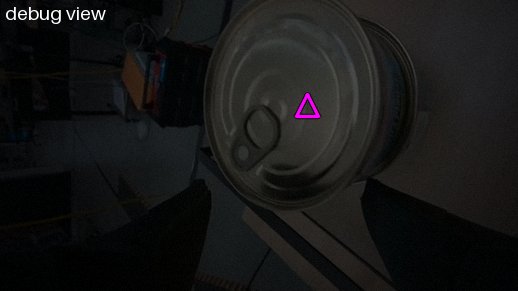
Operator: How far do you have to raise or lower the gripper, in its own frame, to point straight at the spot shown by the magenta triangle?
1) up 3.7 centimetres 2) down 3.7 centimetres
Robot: 1
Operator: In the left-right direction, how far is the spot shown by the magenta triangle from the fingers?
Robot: right 0.7 centimetres
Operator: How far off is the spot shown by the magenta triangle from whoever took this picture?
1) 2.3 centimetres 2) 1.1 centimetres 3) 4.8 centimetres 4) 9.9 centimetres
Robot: 4
